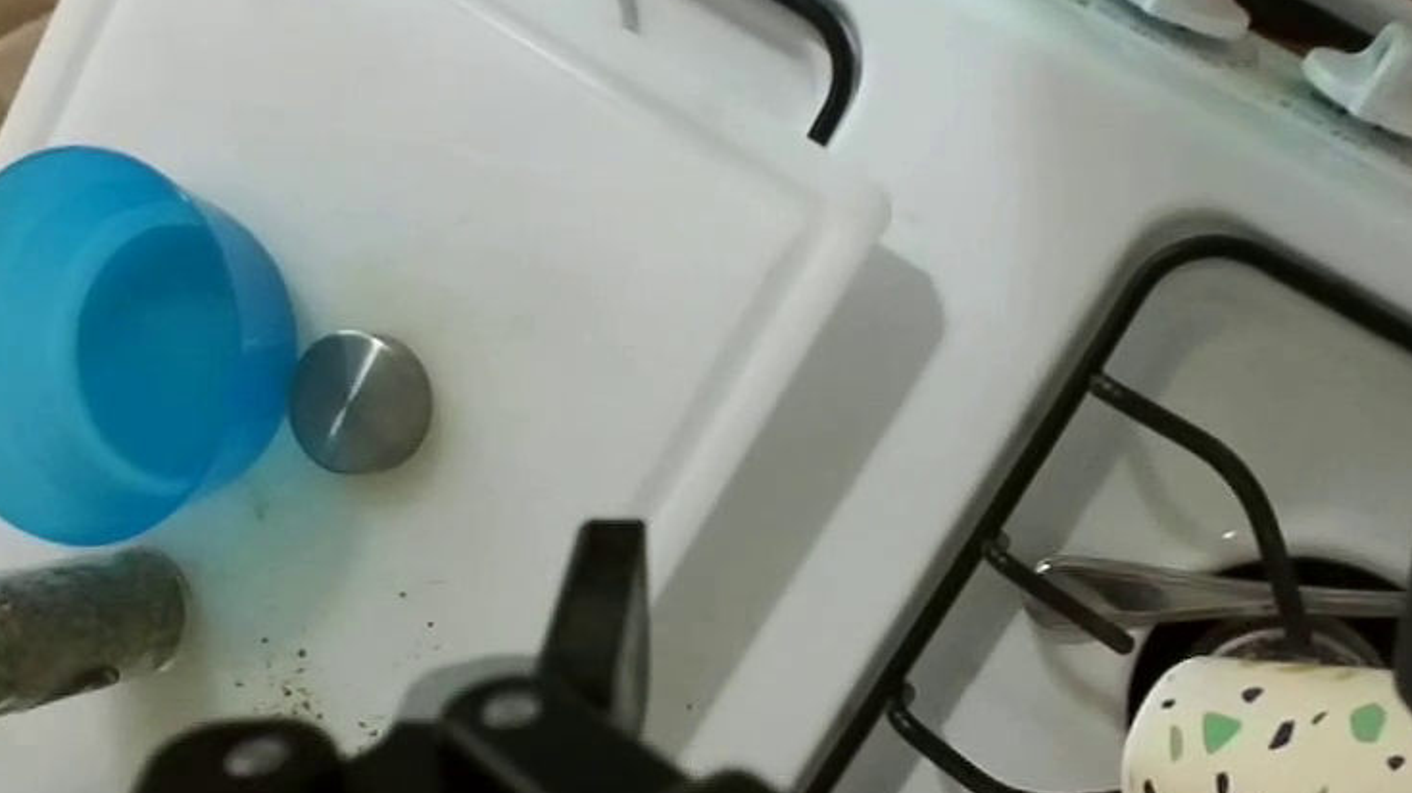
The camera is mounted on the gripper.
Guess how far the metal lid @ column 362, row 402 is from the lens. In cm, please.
43.7 centimeters
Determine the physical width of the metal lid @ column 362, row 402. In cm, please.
4.5 centimeters
